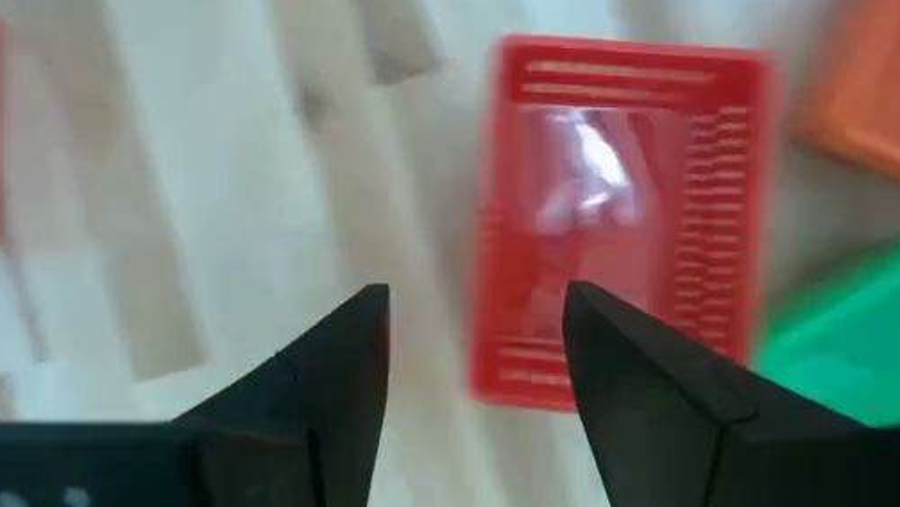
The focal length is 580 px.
### With the least rotation, the arm should get the green basket @ [875, 343] off the edge of the image. Should the camera yaw left or right?
Left

### To slide the green basket @ [875, 343] to the nearest side edge of the photo, which way should it move, left or right?
Right

